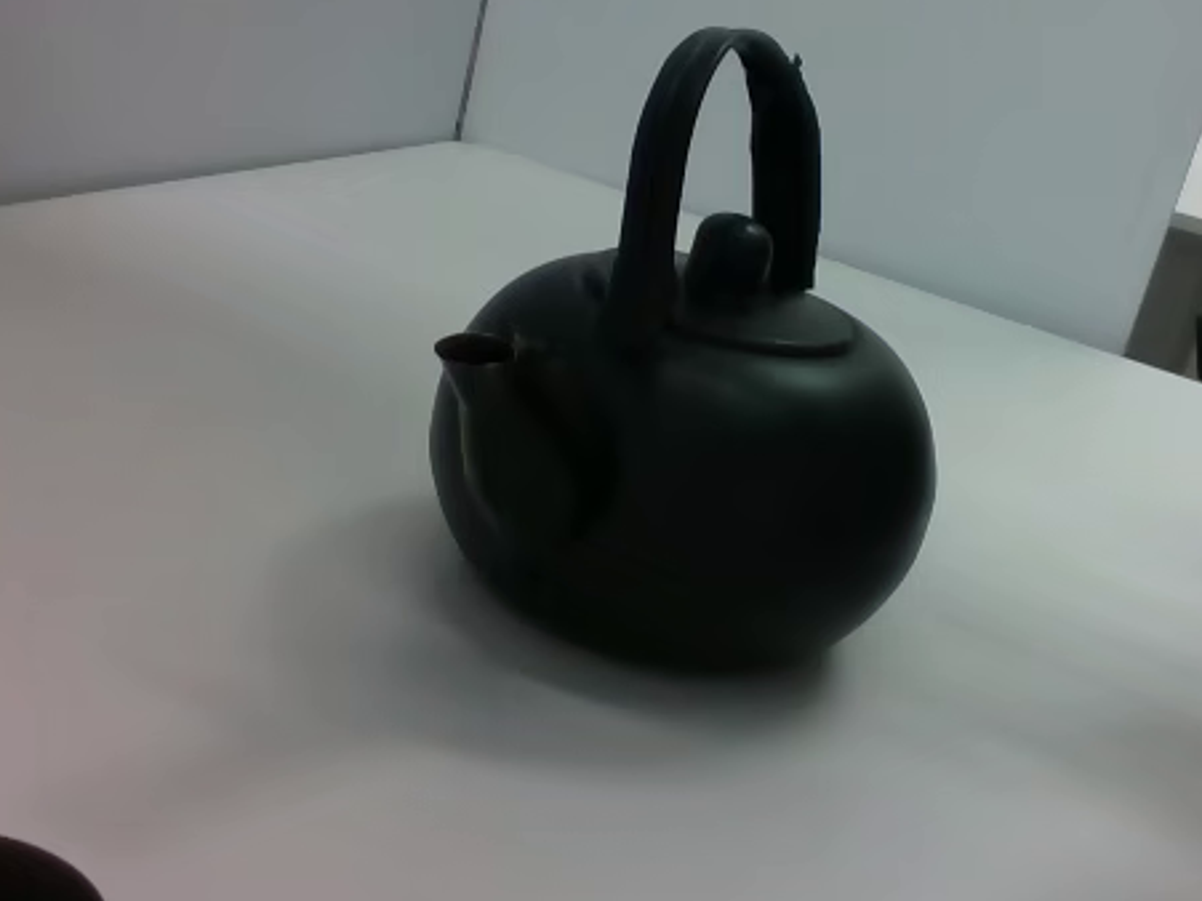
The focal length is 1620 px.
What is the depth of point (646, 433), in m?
0.37
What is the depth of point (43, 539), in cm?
40.3
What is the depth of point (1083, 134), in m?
0.83
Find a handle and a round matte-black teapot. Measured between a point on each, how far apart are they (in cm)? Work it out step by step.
Handle: pixel (782, 110), depth: about 44.1 cm
Round matte-black teapot: pixel (680, 451), depth: about 37.5 cm
Offset in the image plane: about 9.2 cm
Depth offset = 44.1 - 37.5 = 6.6 cm
Total distance = sqrt(offset in the image plane^2 + depth offset^2) = sqrt(9.2^2 + 6.6^2) = 11.3 cm
